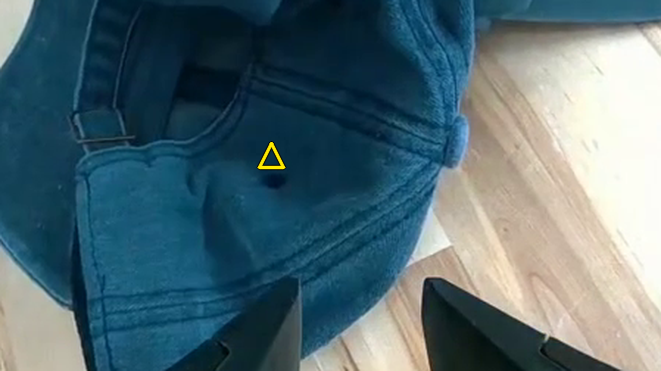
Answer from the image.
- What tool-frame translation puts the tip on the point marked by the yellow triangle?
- That's 0.029 m left, 0.016 m up and 0.072 m forward.
